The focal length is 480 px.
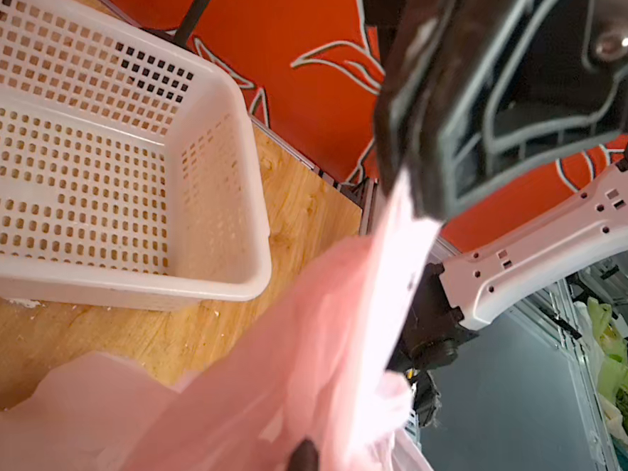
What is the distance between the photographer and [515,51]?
0.075 meters

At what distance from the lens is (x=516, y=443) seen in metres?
0.684

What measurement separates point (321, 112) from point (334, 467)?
0.701 m

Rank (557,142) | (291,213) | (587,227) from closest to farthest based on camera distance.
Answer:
(557,142) < (587,227) < (291,213)

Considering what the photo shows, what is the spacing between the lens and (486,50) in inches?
2.70

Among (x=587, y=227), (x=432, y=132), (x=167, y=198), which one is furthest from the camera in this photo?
(x=167, y=198)

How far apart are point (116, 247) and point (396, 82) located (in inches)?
16.93

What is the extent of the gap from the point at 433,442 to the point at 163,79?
49.4 cm

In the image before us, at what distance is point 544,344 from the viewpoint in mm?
890

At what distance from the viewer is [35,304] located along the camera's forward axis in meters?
0.387

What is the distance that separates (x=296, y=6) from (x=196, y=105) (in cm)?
23.5

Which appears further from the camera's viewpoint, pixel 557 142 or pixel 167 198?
pixel 167 198

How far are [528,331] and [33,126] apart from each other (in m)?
0.823

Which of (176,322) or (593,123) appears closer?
(593,123)

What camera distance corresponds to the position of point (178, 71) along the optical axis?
50.0 centimetres

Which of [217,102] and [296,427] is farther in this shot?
[217,102]

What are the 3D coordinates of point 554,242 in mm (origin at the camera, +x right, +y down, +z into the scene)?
(223, 5, 439)

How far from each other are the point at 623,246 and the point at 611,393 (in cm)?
100.5

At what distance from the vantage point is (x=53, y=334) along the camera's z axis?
38.5 cm

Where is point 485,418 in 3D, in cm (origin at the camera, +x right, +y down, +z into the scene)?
(23.5, 23.0, 66.9)

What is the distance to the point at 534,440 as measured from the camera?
710 mm

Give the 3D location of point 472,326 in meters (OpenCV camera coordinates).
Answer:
(0.161, 0.084, 0.489)

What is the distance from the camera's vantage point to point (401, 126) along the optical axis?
0.070 m
